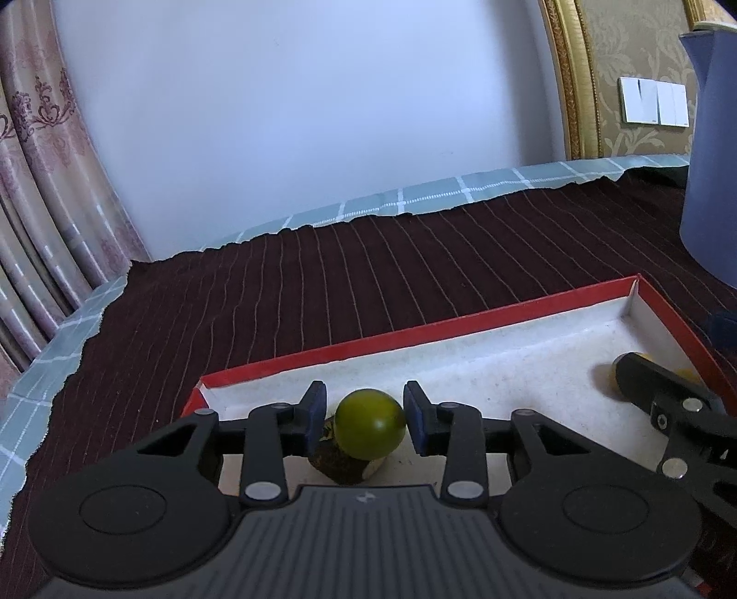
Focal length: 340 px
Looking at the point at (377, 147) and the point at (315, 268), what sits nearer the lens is the point at (315, 268).
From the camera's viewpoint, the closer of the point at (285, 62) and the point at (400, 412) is the point at (400, 412).
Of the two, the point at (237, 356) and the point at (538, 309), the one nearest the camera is the point at (538, 309).
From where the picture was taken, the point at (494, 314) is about 0.193 meters away.
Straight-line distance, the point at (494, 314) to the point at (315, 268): 0.221 meters.
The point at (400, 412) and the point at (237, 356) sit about 0.198 meters from each other.
